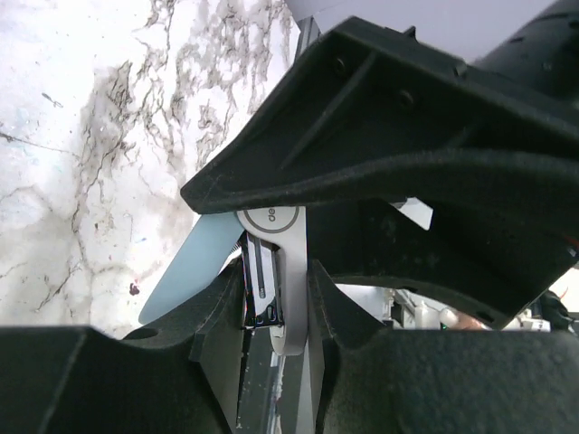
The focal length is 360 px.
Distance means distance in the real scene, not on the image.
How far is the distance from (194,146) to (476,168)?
27.7 cm

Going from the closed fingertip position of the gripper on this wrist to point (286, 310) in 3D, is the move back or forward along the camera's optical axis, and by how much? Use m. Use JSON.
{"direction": "back", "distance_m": 0.024}

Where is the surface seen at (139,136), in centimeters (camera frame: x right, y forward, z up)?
(-11.7, 27.0, 6.5)

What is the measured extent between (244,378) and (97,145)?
0.258m

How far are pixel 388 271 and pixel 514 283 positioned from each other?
48 mm

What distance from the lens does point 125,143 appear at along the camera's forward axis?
0.258m

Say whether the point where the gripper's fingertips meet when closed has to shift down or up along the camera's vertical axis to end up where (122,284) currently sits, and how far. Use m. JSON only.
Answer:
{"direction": "down", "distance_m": 0.025}

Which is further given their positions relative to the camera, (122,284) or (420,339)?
(122,284)

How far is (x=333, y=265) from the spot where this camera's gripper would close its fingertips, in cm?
2.6

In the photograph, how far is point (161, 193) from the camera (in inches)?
11.21

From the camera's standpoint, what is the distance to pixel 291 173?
0.115 metres

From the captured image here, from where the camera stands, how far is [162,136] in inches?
11.43

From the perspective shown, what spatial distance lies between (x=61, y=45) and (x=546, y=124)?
0.265 m

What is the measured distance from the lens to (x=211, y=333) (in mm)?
75

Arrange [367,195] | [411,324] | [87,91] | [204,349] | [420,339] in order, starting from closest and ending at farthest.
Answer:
[420,339] < [204,349] < [367,195] < [87,91] < [411,324]

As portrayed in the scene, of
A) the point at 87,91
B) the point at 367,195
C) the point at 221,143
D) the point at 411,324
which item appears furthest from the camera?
the point at 411,324

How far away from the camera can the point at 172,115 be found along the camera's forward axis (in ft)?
0.989

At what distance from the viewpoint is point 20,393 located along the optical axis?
31 mm

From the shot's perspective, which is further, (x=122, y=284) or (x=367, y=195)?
(x=122, y=284)

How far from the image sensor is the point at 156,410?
0.177ft

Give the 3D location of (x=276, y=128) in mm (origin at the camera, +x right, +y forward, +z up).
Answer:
(-6, 126, 33)

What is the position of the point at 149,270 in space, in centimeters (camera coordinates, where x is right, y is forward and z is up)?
(-10.9, 26.9, -3.8)

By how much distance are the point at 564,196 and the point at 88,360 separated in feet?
0.314

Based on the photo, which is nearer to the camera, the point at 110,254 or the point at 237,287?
the point at 237,287

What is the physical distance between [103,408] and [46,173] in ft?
0.708

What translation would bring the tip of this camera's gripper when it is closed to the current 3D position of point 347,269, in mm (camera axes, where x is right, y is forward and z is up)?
(31, 6, -2)

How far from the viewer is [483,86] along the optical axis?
9.4 centimetres
